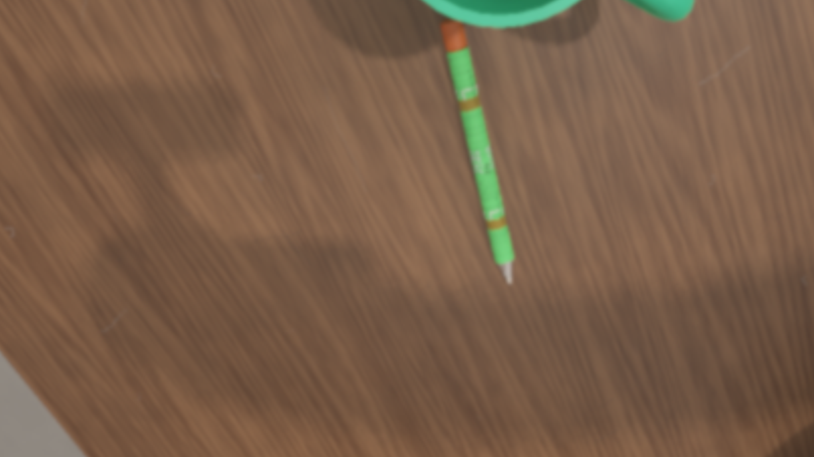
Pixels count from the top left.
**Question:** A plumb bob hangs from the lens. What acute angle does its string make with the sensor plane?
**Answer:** 67 deg.

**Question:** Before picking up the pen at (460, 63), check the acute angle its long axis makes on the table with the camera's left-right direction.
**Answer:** 75 deg.

